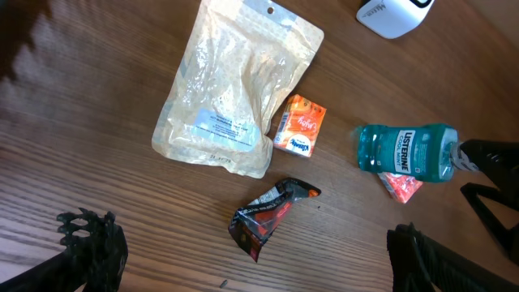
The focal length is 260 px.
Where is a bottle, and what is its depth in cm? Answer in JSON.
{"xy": [408, 150], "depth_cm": 34.5}
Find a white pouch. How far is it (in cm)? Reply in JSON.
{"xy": [253, 44], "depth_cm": 32.1}
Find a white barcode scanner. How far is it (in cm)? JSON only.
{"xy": [392, 16], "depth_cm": 38.7}
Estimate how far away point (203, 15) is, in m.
0.31
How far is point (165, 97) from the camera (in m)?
0.31
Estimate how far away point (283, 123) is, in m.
0.35
